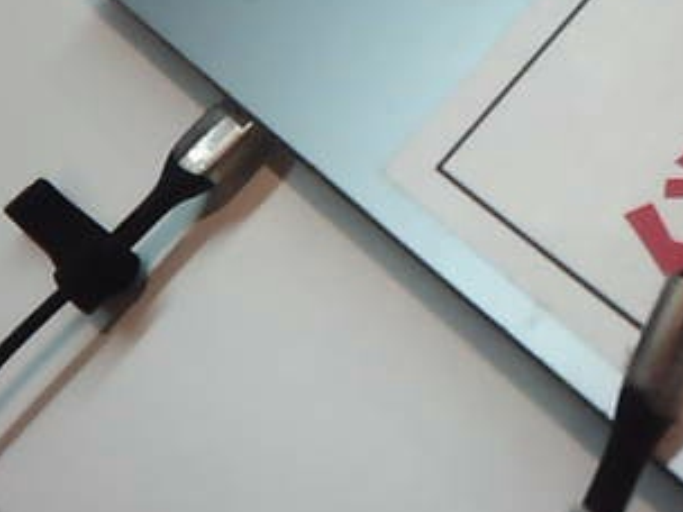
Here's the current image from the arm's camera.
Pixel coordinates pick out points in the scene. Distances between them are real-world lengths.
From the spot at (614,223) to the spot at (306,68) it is 0.074 m.
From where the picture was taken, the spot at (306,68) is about 0.205 m away.
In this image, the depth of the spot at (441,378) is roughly 0.191 m.
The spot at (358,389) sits 0.198 m from the camera.
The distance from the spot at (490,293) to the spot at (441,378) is 0.028 m.
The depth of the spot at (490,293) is 0.169 m.
